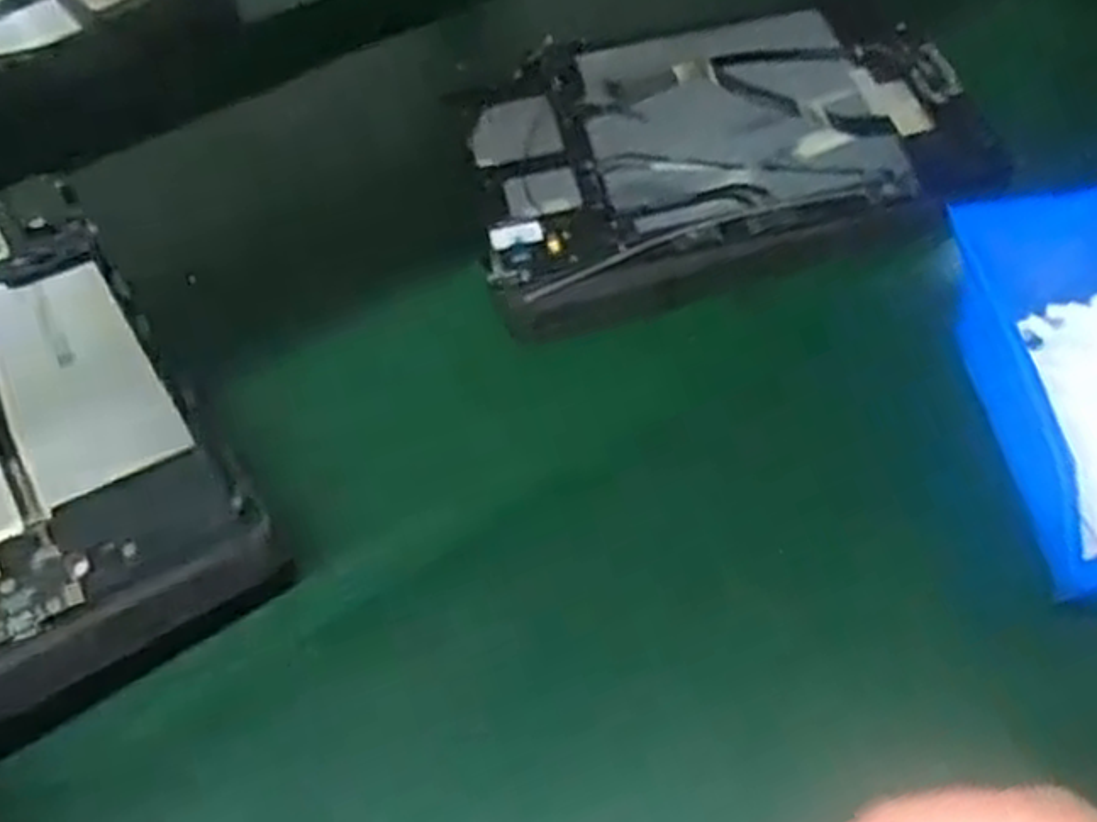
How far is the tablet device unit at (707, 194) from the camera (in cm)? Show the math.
Edges: (482, 262), (989, 126)
Actual size ≈ 24.9 cm
Apparent size = √((989 - 482)² + (262 - 126)²) = 525 px
Focal length ≈ 1200 px
Depth = focal length · actual size / apparent size = 1200 · 24.9 / 525 = 56.9 cm
